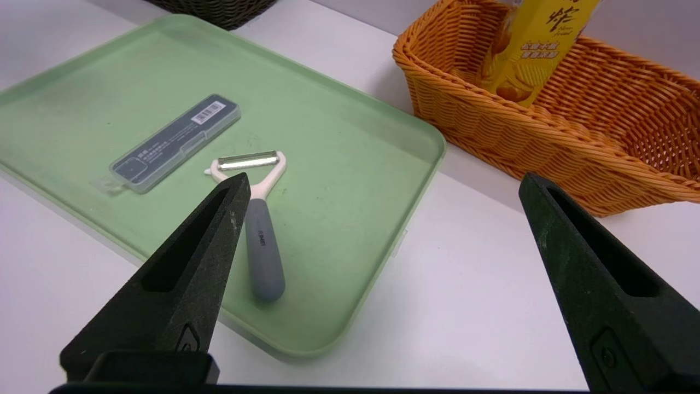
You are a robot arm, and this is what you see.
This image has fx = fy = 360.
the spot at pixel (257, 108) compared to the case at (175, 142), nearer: the case at (175, 142)
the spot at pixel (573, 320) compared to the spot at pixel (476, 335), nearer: the spot at pixel (573, 320)
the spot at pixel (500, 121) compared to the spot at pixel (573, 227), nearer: the spot at pixel (573, 227)
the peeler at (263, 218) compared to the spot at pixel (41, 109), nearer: the peeler at (263, 218)
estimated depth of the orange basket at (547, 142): 0.292 metres
